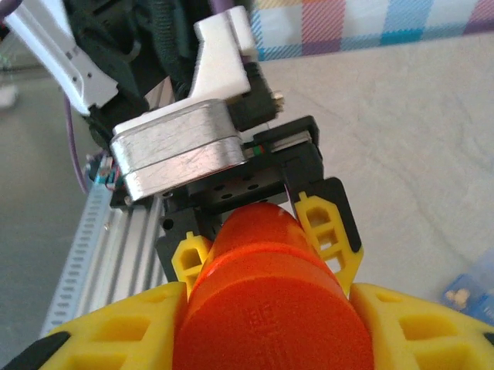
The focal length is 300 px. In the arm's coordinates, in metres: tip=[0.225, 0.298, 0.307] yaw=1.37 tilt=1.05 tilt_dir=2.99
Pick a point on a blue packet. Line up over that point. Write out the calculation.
Blue packet: pixel (471, 297)
Going straight down, the gripper lands at: (248, 300)
Error right in the image ≈ 0.225 m
Error up in the image ≈ 0.060 m
Image right, in the arm's axes = (cos(yaw), sin(yaw)) = (cos(1.37), sin(1.37)) = (0.199, 0.980)
Image up, in the arm's axes = (-sin(yaw), cos(yaw)) = (-0.980, 0.199)
Move = error right × image right + error up × image up = 0.225 × (0.199, 0.980) + 0.060 × (-0.980, 0.199) = (-0.014, 0.232) m
New position = tip + move = (0.225, 0.298) + (-0.014, 0.232) = (0.211, 0.530) m
Length of the move = √((-0.014)² + 0.232²) = 0.232 m
Lined up before the move (within 0.02 m)? 0.232 ≥ 0.02, so no
